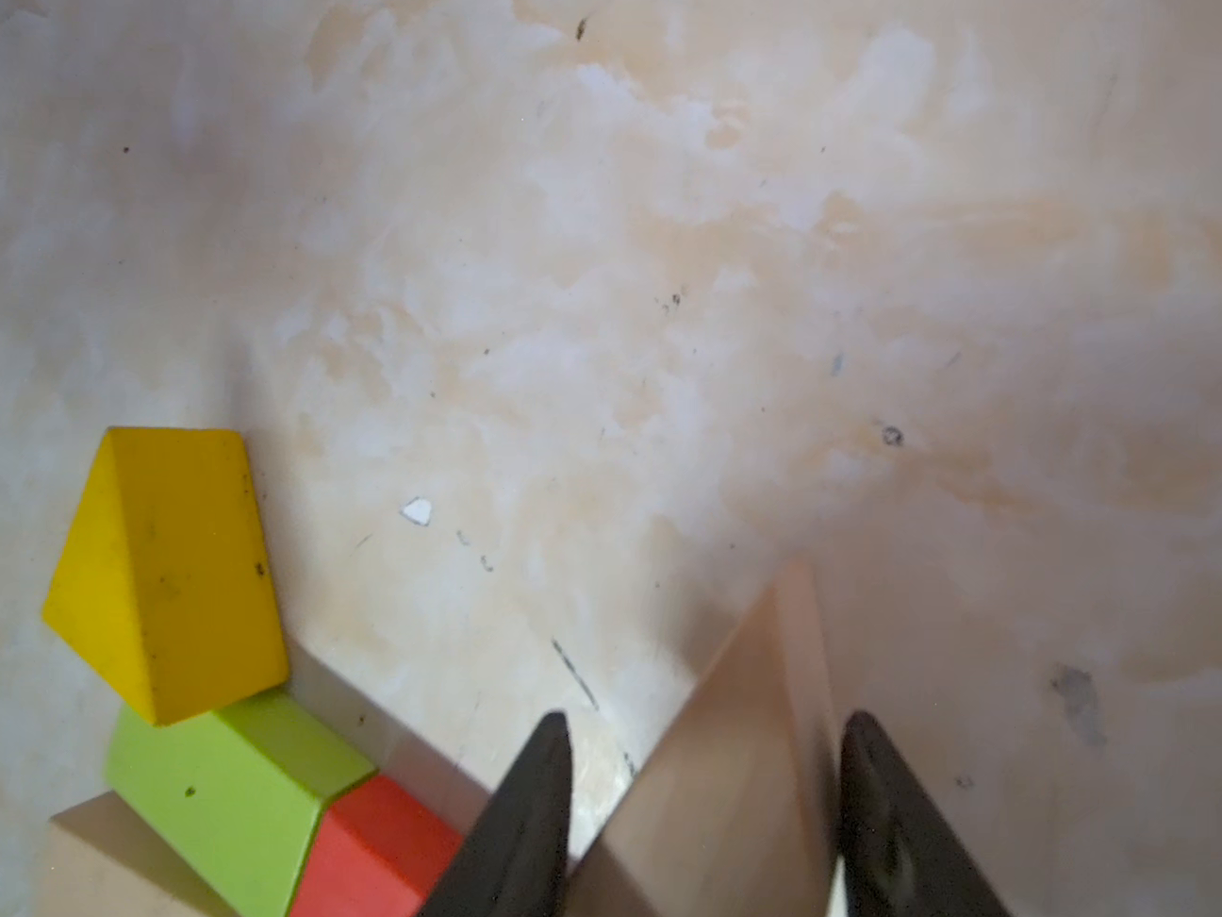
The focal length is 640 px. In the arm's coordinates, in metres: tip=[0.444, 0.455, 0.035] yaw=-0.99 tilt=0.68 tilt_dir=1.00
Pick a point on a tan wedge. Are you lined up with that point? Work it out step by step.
Tan wedge: pixel (727, 800)
Where the gripper would land if it went straight down: (691, 759)
Error right in the picture ≈ 0.008 m
Error up in the picture ≈ 0.000 m
Picture right, in the arm's axes = (cos(yaw), sin(yaw)) = (cos(-0.99), sin(-0.99)) = (0.549, -0.836)
Picture up, in the arm's axes = (-sin(yaw), cos(yaw)) = (0.836, 0.549)
Move = error right × picture right + error up × picture up = 0.008 × (0.549, -0.836) + 0.000 × (0.836, 0.549) = (0.004, -0.007) m
New position = tip + move = (0.444, 0.455) + (0.004, -0.007) = (0.448, 0.448) m
Distance to move = √(0.004² + (-0.007)²) = 0.008 m
Lined up (within 0.02 m)? 0.008 < 0.02, so yes
